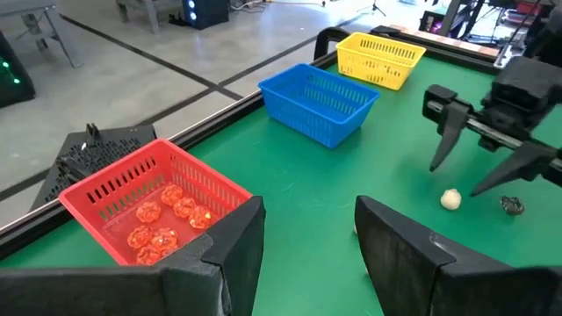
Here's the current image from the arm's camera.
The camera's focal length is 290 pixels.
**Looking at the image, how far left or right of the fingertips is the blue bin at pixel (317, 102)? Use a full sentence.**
The arm's lateral step to align the jaws with the blue bin at pixel (317, 102) is 4.9 cm to the right.

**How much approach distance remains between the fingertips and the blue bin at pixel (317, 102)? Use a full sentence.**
Along where the gripper points, the separation between its tips and the blue bin at pixel (317, 102) is 41.5 cm.

